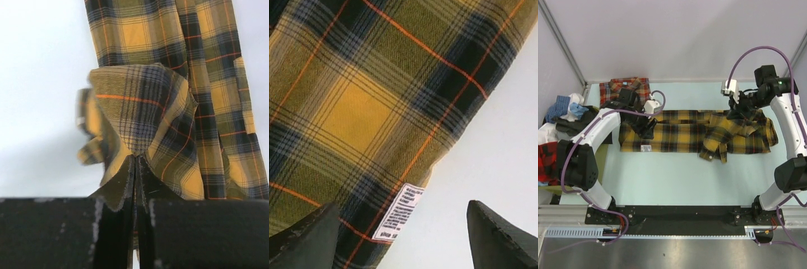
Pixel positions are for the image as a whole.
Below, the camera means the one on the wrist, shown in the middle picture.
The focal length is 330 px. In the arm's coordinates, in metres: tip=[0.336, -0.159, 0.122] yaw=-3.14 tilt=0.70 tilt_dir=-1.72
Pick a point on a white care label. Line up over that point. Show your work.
White care label: at (399, 212)
Where the gripper would land: (385, 171)
Error right in the image: about 0.011 m
Error up in the image: about -0.033 m
Image right, in the arm's axes = (cos(yaw), sin(yaw)) = (cos(-3.14), sin(-3.14)) = (-1.000, -0.002)
Image up, in the arm's axes = (-sin(yaw), cos(yaw)) = (0.002, -1.000)
Move = error right * image right + error up * image up = 0.011 * (-1.000, -0.002) + (-0.033) * (0.002, -1.000) = (-0.011, 0.033) m
Goal = tip + move = (0.336, -0.159) + (-0.011, 0.033) = (0.325, -0.126) m
Distance to move = sqrt((-0.011)^2 + 0.033^2) = 0.035 m
Lined up already (within 0.02 m)? 0.035 >= 0.02, so no
